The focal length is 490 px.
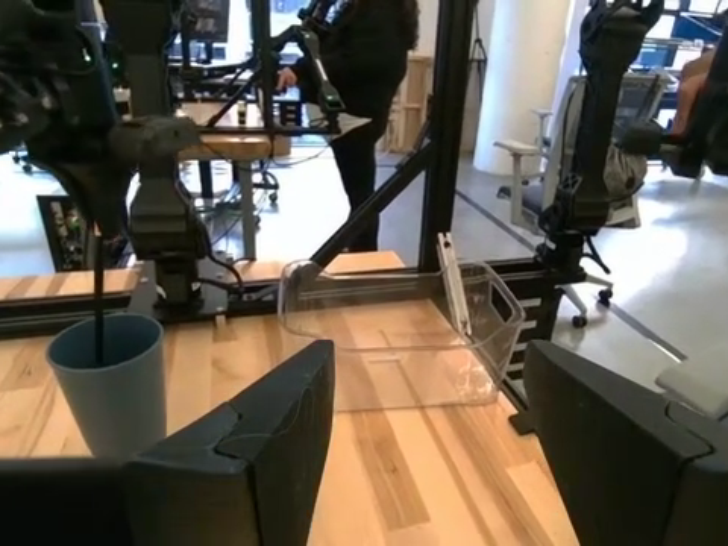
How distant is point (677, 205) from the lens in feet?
13.26

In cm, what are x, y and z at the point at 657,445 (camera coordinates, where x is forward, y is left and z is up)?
(6.0, -3.8, -2.2)

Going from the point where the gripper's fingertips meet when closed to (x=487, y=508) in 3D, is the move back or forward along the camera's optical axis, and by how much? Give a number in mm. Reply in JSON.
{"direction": "forward", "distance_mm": 305}

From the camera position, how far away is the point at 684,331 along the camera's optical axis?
2240 mm

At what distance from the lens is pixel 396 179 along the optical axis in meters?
0.67

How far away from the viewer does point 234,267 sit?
2.442ft

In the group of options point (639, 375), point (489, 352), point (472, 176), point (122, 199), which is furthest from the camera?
point (472, 176)

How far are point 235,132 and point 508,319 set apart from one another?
1625 millimetres

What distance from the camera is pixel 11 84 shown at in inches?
11.99

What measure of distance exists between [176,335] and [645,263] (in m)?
3.04

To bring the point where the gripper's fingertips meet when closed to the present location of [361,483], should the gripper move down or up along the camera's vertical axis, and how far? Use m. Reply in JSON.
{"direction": "down", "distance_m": 0.168}

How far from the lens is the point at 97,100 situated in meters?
0.36

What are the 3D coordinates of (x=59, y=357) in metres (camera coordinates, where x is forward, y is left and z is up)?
(0.408, 0.246, -0.069)

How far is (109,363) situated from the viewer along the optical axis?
450 mm

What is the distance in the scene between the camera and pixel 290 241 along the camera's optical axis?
292.5 cm

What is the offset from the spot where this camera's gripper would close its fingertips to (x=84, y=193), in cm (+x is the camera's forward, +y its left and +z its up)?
(28.1, 23.2, 8.2)

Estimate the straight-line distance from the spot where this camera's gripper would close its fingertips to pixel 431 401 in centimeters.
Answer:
44.0

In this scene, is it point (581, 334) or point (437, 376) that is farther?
point (581, 334)

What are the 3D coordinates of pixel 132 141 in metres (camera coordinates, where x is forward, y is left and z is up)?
(0.365, 0.168, 0.095)

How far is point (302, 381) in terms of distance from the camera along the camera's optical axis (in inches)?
3.24

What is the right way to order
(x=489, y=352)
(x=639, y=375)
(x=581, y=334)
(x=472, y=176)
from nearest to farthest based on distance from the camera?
1. (x=489, y=352)
2. (x=639, y=375)
3. (x=581, y=334)
4. (x=472, y=176)

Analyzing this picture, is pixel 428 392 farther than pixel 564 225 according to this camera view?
No

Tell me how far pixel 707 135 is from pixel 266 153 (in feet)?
5.30

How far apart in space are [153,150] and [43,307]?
1.437 feet

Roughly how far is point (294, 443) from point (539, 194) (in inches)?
88.42

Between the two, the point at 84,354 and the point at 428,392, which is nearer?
the point at 84,354

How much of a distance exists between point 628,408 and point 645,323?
259.0cm
